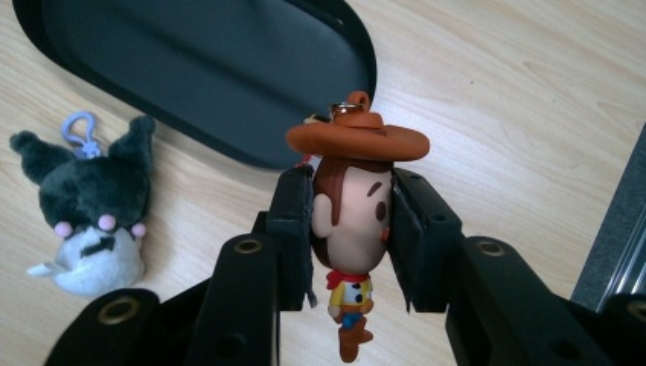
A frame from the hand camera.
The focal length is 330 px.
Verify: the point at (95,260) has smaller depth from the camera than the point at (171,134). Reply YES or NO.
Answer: YES
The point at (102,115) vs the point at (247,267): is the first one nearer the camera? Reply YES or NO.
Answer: NO
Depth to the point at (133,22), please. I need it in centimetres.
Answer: 27.7 centimetres
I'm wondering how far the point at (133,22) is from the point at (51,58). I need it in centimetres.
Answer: 6.8 centimetres
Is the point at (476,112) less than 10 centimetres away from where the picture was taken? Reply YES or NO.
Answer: NO
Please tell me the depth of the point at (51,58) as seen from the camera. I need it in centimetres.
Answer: 24.9 centimetres
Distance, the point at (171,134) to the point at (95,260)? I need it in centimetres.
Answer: 11.1 centimetres
